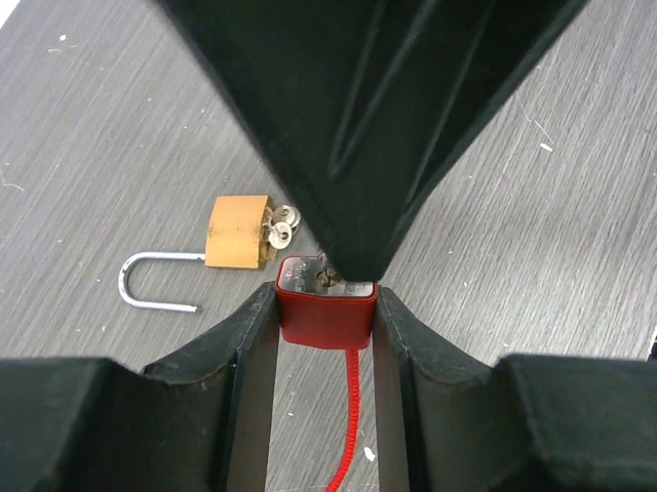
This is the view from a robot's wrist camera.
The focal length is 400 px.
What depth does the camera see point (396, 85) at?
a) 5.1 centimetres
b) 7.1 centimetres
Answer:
b)
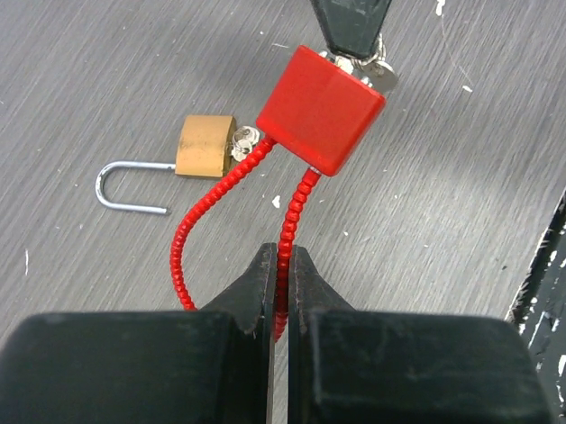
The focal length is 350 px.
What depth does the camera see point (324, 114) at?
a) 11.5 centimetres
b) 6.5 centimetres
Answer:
a)
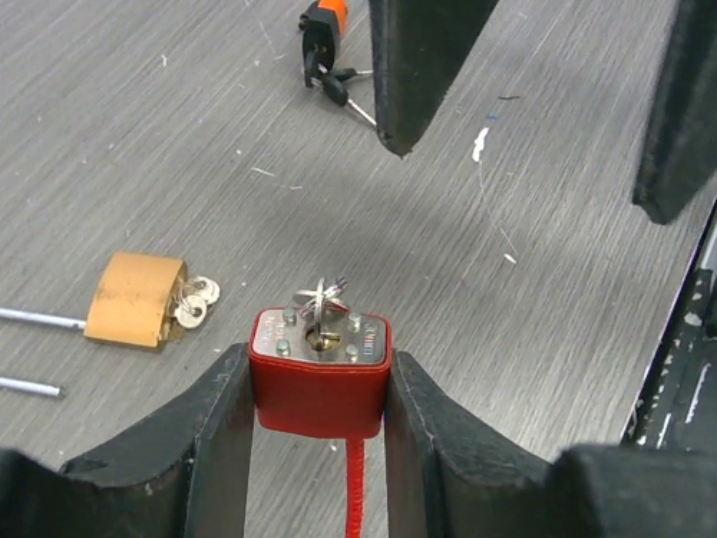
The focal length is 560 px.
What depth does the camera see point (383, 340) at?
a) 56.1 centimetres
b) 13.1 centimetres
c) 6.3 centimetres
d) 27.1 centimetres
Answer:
b)
